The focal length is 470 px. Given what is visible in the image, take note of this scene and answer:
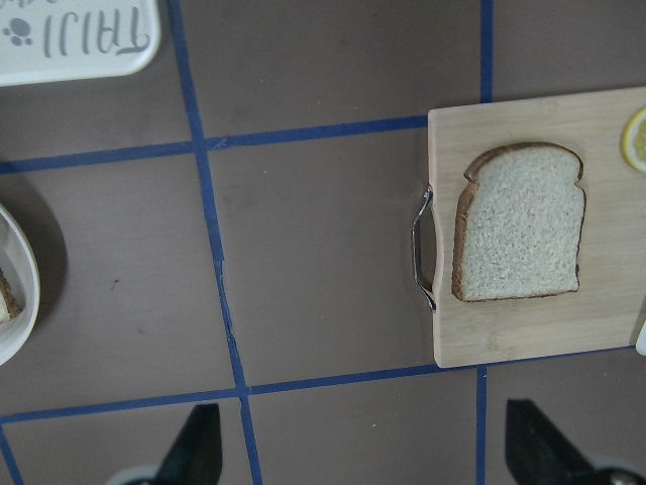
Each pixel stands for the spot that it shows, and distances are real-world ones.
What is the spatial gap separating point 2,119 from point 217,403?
0.309 metres

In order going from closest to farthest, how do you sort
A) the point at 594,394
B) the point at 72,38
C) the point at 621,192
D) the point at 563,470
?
the point at 563,470 → the point at 72,38 → the point at 621,192 → the point at 594,394

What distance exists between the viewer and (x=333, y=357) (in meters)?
0.450

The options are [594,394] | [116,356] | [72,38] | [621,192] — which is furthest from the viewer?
[594,394]

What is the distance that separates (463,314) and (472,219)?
0.309 feet

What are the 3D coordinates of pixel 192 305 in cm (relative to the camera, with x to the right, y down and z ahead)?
(-12.0, 5.7, 42.6)

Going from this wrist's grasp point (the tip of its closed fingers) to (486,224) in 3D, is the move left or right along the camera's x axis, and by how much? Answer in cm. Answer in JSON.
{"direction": "right", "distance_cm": 12.1}

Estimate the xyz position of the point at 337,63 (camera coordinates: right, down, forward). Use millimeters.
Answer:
(10, -140, 368)

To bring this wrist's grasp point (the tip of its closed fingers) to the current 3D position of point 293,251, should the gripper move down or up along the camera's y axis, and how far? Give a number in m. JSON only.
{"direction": "up", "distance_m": 0.050}

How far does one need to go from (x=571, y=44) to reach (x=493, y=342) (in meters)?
0.261

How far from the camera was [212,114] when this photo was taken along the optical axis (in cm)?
37.5

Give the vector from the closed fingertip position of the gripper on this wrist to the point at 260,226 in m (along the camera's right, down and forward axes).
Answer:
(-0.067, -0.071, 0.246)

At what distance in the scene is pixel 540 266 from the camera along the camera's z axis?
0.401 meters

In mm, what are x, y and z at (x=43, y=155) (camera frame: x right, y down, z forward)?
(-227, -71, 378)

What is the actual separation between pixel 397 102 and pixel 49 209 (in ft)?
0.988

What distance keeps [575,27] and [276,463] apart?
1.586ft

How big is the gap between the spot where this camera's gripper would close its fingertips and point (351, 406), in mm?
326

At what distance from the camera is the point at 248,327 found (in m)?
0.436

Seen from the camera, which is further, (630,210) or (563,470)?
(630,210)

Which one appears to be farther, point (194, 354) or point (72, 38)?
point (194, 354)

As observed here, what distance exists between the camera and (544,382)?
47.0 centimetres

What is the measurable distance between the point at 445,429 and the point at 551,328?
0.149 metres

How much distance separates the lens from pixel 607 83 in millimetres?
382

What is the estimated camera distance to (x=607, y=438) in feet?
1.626

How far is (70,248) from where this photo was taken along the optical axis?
0.403 meters

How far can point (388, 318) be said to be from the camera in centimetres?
44.0

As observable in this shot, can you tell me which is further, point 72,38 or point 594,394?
point 594,394
